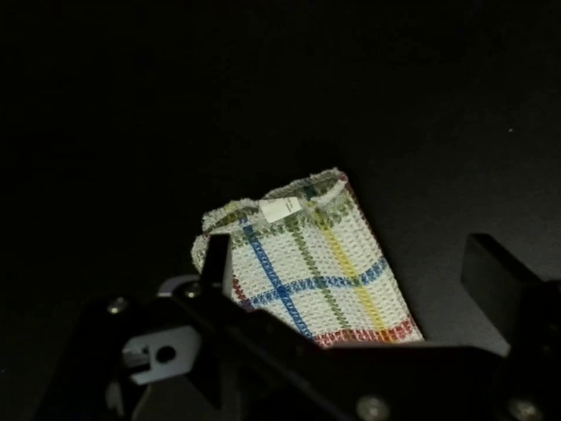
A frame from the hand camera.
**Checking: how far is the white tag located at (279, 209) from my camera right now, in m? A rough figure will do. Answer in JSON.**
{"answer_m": 0.27}

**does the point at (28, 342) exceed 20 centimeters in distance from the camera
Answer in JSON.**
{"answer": true}

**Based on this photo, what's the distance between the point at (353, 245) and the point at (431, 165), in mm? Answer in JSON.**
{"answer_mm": 65}

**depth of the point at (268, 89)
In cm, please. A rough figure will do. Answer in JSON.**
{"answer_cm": 25}

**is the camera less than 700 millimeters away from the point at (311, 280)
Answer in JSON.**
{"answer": true}

